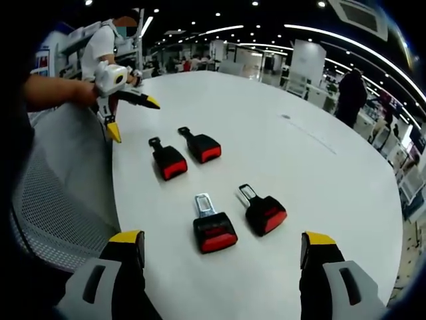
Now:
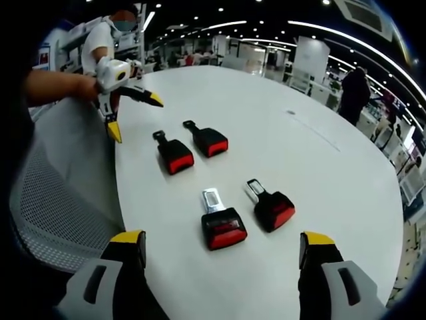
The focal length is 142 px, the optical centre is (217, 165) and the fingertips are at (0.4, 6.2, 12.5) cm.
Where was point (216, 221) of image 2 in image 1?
[208, 225]
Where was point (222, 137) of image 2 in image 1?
[215, 143]
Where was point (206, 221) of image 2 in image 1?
[198, 225]
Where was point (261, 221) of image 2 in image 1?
[252, 225]
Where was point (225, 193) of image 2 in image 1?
[217, 197]
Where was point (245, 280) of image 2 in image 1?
[237, 283]
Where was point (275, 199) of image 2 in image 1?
[267, 203]
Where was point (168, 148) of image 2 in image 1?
[163, 154]
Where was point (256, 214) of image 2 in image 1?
[247, 218]
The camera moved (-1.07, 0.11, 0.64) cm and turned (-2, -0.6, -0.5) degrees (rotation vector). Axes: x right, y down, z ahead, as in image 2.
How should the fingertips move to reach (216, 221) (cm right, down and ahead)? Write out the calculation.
In image 1: (208, 225)
Lens distortion: small
Without the rotation = (208, 225) rotated by (2, 0.6, 0.5) degrees = (209, 219)
Parallax in x = 209 - 216 = -7 px, too small to triangulate
Depth ≈ 17.1 cm
Right of the camera ≈ 0.0 cm
Down from the camera ≈ 7.1 cm
From the fingertips = (right, down, depth) - fingertips = (0.0, 7.1, 17.1) - (0.4, 6.2, 12.5) = (-0.4, 0.9, 4.6) cm
Between the fingers? no
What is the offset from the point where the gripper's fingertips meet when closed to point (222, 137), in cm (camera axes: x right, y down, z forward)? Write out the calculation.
In image 1: (215, 143)
Lens distortion: small
Without the rotation = (215, 143) rotated by (2, 0.6, 0.5) degrees = (217, 138)
Parallax in x = 217 - 222 = -5 px, too small to triangulate
Depth ≈ 28.7 cm
Right of the camera ≈ 1.1 cm
Down from the camera ≈ -5.8 cm
From the fingertips = (right, down, depth) - fingertips = (1.1, -5.8, 28.7) - (0.4, 6.2, 12.5) = (0.7, -12.0, 16.2) cm
Between the fingers? no
